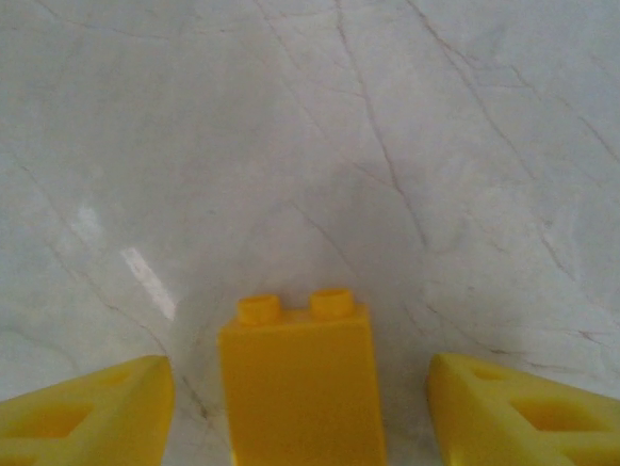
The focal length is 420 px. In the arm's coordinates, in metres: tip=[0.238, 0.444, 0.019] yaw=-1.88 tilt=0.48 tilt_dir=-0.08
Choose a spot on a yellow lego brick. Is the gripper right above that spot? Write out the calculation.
Yellow lego brick: at (298, 367)
Spot straight below the gripper: (299, 377)
Offset right in the image ≈ 0.002 m
Offset up in the image ≈ 0.007 m
Image right, in the arm's axes = (cos(yaw), sin(yaw)) = (cos(-1.88), sin(-1.88)) = (-0.304, -0.953)
Image up, in the arm's axes = (-sin(yaw), cos(yaw)) = (0.953, -0.304)
Move = offset right × image right + offset up × image up = 0.002 × (-0.304, -0.953) + 0.007 × (0.953, -0.304) = (0.006, -0.004) m
Target = tip + move = (0.238, 0.444) + (0.006, -0.004) = (0.244, 0.440) m
Distance to move = √(0.006² + (-0.004)²) = 0.007 m
Lined up (within 0.02 m)? 0.007 < 0.02, so yes
